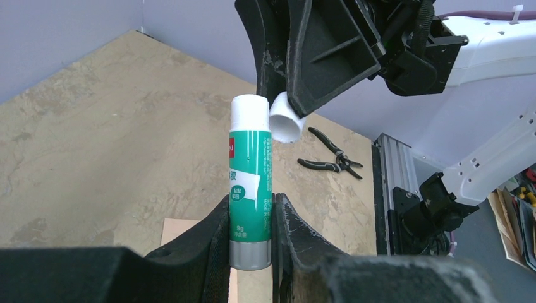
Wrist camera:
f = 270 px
How wide is the green glue stick, for grasping purposes?
Answer:
about 0.018 m
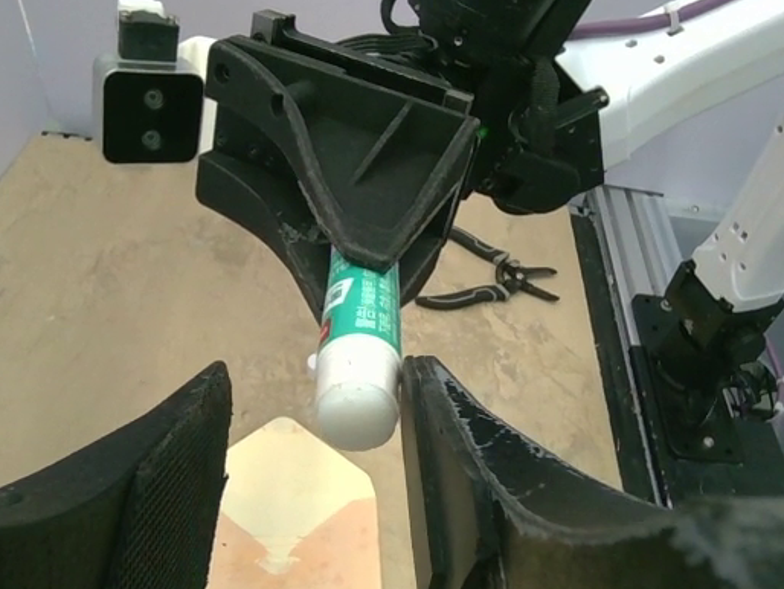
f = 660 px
How wide is the glue stick, for grasping purposes?
Answer:
about 0.018 m
